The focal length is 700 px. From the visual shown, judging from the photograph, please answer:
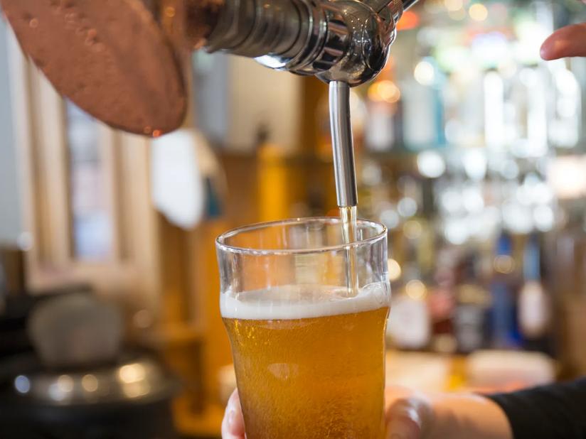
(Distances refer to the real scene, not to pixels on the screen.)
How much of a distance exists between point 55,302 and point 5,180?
6.02ft

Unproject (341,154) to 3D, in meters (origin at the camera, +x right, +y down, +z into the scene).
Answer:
(0.04, -0.06, 0.60)

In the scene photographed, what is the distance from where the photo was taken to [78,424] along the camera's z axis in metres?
2.24

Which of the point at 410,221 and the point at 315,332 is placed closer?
the point at 315,332

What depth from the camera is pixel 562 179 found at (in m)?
4.11

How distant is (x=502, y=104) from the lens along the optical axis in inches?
154

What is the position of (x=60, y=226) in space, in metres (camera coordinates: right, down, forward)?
(-1.10, 0.03, 3.33)

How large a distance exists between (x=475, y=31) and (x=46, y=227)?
8.19 ft

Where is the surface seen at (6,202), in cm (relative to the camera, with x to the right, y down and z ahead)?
(-166, -10, 409)

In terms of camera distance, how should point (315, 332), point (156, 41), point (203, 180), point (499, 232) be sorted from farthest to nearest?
point (499, 232)
point (203, 180)
point (315, 332)
point (156, 41)

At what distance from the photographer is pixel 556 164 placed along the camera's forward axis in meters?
4.12

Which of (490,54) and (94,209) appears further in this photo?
(490,54)

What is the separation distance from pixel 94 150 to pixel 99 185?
158 millimetres

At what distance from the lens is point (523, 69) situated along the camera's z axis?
12.8 ft

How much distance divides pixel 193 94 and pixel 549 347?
6.96ft

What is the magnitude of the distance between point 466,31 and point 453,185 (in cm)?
90

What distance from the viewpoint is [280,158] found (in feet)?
13.5

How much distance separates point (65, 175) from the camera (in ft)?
10.7

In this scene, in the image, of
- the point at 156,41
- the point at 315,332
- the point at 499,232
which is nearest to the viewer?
the point at 156,41

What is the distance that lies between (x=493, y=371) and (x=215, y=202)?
4.55ft

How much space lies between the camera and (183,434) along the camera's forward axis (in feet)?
10.2

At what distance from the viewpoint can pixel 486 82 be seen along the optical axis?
12.9ft

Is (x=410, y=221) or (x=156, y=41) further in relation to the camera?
(x=410, y=221)
